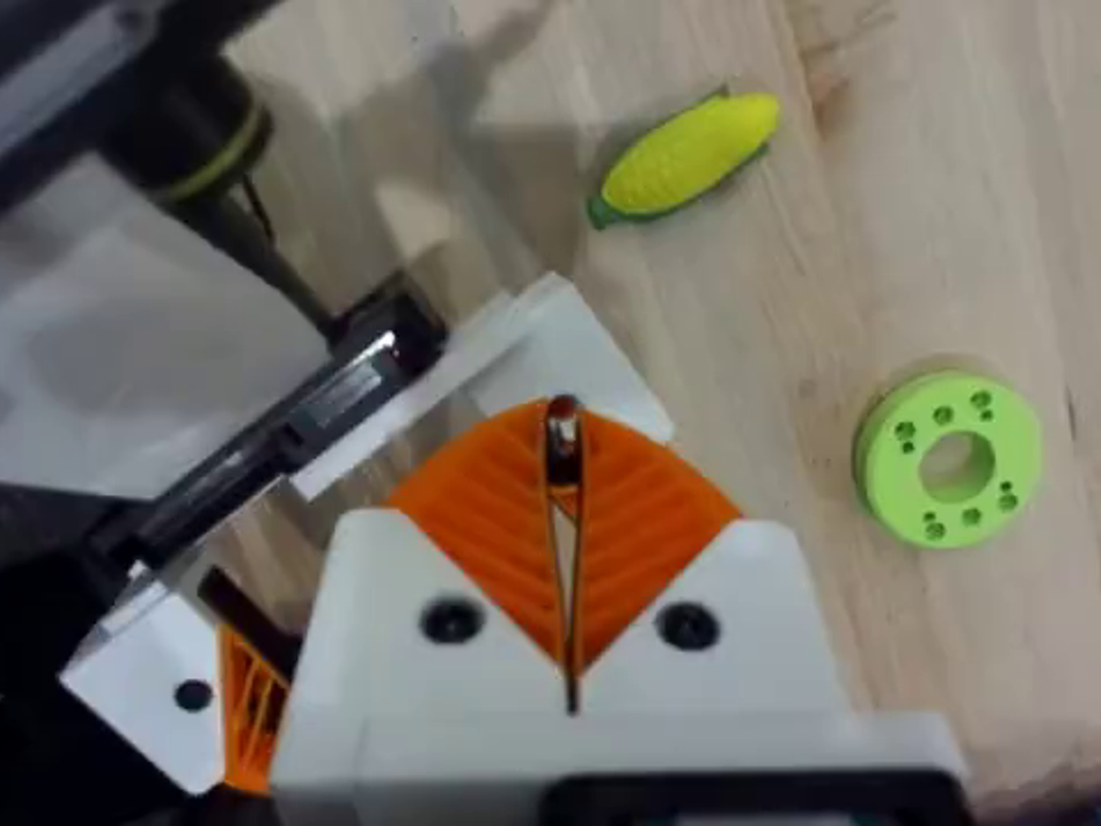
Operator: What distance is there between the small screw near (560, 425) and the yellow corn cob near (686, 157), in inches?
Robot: about 8 inches
